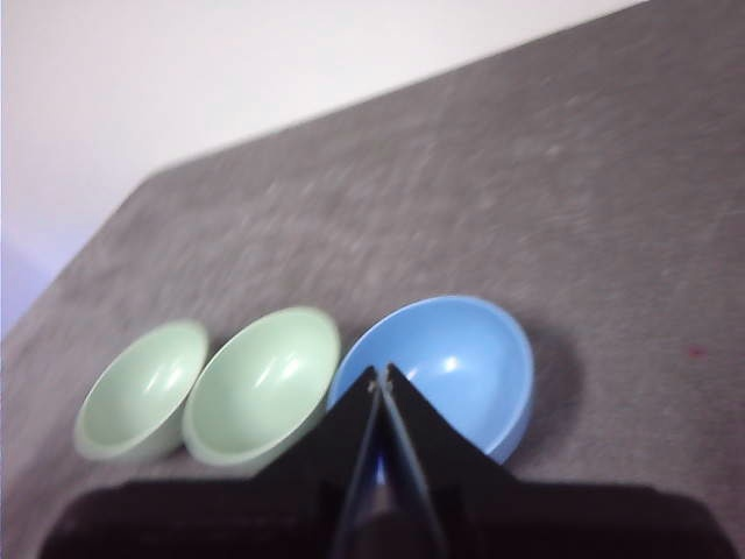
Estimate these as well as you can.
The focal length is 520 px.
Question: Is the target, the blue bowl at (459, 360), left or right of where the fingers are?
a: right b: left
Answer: a

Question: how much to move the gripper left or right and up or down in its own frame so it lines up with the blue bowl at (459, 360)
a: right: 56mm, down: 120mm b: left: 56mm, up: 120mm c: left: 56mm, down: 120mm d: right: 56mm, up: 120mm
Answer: a

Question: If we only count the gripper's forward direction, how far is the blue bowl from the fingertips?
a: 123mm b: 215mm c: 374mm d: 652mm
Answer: b

